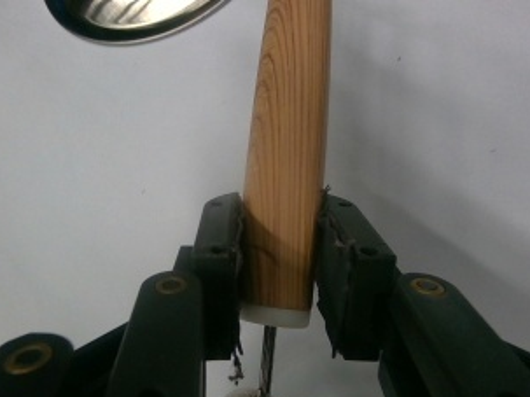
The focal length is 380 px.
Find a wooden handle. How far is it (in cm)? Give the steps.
Pixel: (284, 174)
Edge pixels: (248, 158), (322, 165)
Apparent span = sqrt((322 - 248)^2 + (165 - 158)^2) = 74 px
Actual span ≈ 2.0 cm
Distance from the camera = focal length * actual span / apparent span = 380 * 2.0 / 74 = 10.3 cm
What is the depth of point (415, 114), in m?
0.146
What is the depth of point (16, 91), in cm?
21.1
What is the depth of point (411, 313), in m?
0.064
